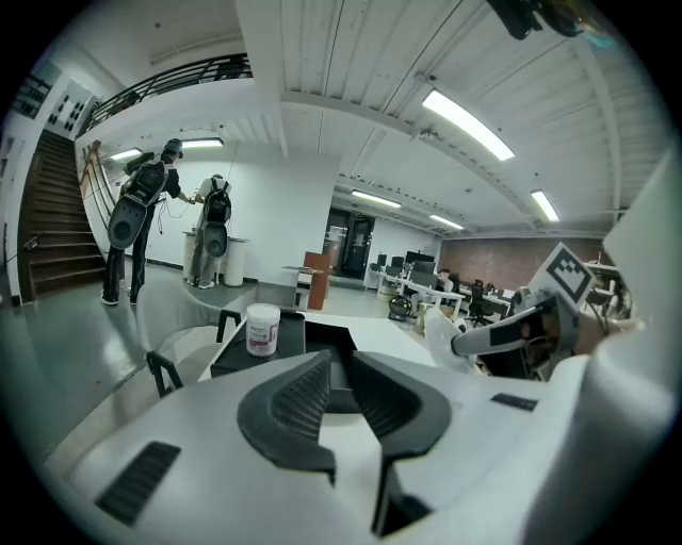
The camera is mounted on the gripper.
- Which of the two, the spot at (x=224, y=303) or the jar, is further from the camera?
- The spot at (x=224, y=303)
- I want the one farther from the camera, the spot at (x=391, y=324) or the spot at (x=442, y=157).
- The spot at (x=442, y=157)
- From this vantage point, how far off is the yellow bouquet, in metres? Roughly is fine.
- Not in the image
